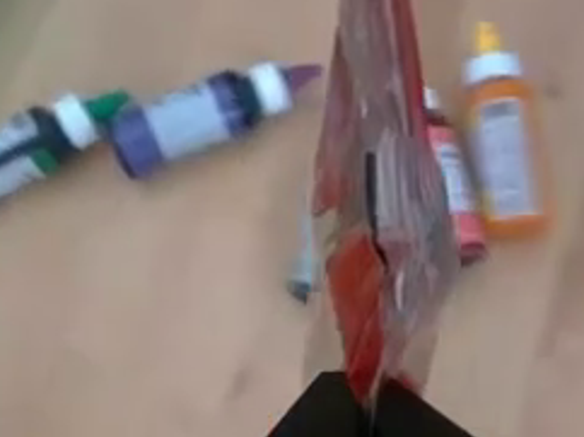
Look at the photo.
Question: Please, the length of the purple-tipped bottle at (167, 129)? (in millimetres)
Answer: 121 mm

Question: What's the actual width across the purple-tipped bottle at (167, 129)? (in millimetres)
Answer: 33 mm

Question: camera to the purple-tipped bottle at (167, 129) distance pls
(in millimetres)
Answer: 409 mm

